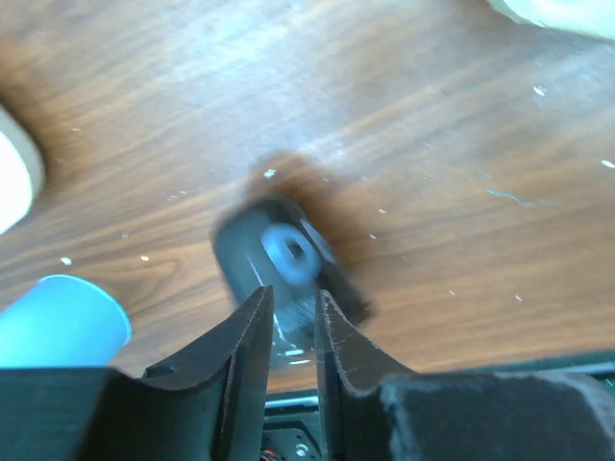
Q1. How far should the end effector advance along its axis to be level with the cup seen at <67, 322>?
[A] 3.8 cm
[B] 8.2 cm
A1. B

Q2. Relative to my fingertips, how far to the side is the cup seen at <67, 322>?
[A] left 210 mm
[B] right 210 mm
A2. A

